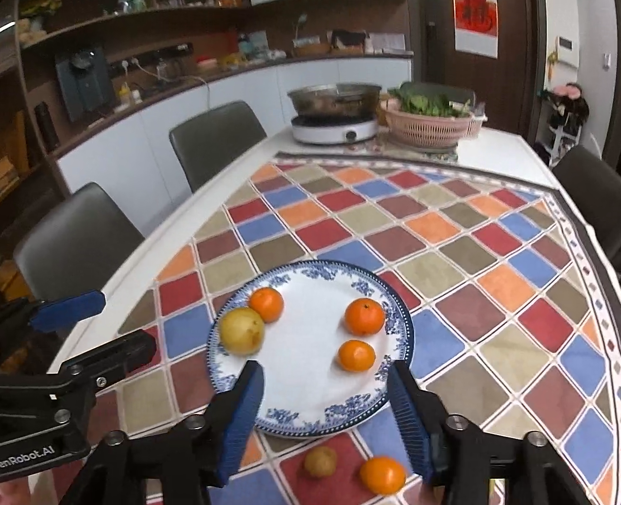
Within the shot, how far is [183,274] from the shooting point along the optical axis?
415 mm

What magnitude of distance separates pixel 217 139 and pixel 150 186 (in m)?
0.38

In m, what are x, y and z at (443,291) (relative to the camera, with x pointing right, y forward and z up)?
(0.162, 0.324, -0.044)

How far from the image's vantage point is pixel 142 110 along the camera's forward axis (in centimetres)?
89.8

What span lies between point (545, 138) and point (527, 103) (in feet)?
1.07

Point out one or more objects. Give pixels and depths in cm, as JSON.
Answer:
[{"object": "colourful diamond-patterned tablecloth", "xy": [461, 266], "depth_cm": 35.2}, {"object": "white cooker", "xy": [334, 116], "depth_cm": 70.4}]

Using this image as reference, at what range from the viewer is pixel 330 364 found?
0.882 ft

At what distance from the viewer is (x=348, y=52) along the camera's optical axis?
157.9cm

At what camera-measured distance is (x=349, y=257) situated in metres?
0.39

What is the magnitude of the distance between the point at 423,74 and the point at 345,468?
2285 millimetres

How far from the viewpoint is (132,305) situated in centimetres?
37.8

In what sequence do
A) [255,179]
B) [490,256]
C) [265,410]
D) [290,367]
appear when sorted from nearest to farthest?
[265,410] < [290,367] < [490,256] < [255,179]

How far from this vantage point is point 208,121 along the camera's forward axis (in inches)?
33.60

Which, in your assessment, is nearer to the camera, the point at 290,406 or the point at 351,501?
the point at 351,501

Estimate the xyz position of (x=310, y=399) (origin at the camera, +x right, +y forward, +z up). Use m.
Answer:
(-0.001, 0.241, -0.134)

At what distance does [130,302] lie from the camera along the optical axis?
0.39 metres

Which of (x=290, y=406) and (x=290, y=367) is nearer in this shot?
(x=290, y=406)

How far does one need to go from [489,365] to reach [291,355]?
8.19 inches
